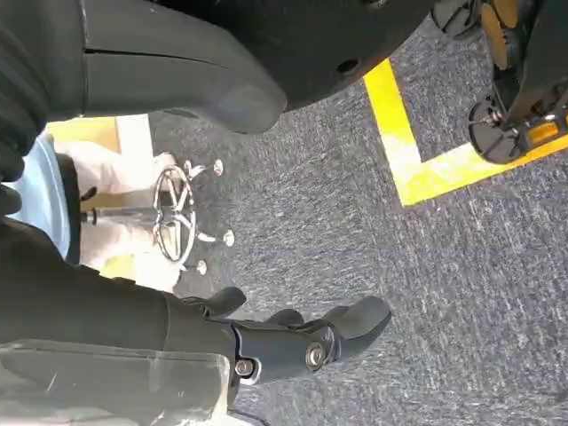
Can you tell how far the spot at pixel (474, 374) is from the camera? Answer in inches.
~18.3 inches.
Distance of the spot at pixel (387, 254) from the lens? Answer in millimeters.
~557 millimeters.
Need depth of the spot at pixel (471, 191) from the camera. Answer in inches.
~18.4 inches.
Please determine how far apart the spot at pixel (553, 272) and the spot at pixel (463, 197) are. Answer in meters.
~0.127 meters.
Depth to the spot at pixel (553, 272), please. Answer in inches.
~16.1 inches.
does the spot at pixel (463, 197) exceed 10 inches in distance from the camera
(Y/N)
Y.
